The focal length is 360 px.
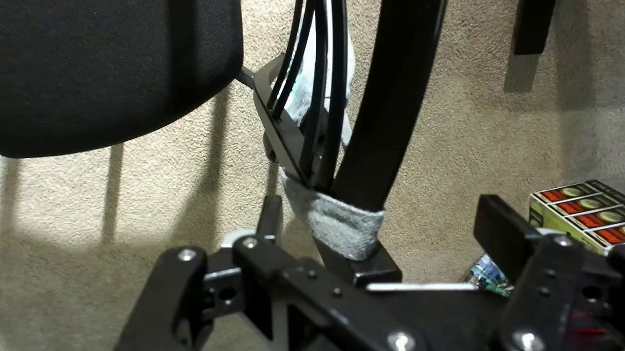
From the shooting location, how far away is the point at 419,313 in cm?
8.7

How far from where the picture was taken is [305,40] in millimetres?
318

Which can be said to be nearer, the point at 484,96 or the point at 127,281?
the point at 484,96

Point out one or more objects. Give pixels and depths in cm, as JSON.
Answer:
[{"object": "grey strap", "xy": [344, 226], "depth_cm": 17.4}]

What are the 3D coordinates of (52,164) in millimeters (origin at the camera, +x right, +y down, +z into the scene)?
(-765, -34, 1043)

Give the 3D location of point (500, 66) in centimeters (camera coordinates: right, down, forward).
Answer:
(53.2, -31.5, 102.7)

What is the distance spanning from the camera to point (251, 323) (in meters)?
0.112

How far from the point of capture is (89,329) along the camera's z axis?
4.290 ft

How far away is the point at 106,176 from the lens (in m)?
1.072

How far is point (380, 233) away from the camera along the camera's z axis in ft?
4.107

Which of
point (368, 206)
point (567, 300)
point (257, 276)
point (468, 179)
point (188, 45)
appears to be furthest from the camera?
point (468, 179)

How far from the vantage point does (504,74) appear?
1.038 metres

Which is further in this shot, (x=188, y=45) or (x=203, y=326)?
(x=188, y=45)

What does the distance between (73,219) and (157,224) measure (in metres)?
0.250

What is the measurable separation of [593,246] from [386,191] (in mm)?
1082

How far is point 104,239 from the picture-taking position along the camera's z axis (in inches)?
45.64

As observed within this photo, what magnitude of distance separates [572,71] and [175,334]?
129.1 centimetres

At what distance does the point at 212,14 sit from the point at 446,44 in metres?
0.717
